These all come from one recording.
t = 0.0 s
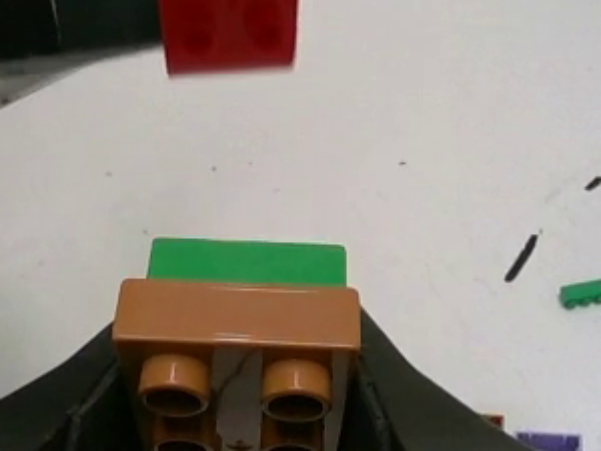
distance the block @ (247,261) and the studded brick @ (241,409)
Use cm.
2cm

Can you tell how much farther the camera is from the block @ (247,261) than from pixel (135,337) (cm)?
2cm

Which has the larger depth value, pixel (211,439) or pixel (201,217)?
pixel (201,217)

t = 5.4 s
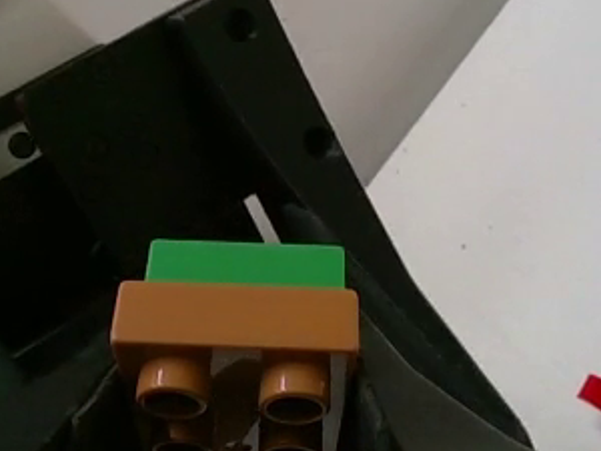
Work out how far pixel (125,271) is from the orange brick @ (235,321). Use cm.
9cm

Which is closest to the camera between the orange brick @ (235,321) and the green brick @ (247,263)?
the orange brick

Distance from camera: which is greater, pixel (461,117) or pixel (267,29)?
pixel (461,117)

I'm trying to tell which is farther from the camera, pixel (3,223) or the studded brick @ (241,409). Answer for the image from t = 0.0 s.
pixel (3,223)

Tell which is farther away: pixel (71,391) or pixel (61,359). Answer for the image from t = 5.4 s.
pixel (61,359)

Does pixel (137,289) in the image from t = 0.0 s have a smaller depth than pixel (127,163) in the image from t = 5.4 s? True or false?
true

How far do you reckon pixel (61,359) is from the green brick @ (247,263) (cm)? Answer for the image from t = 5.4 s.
7cm

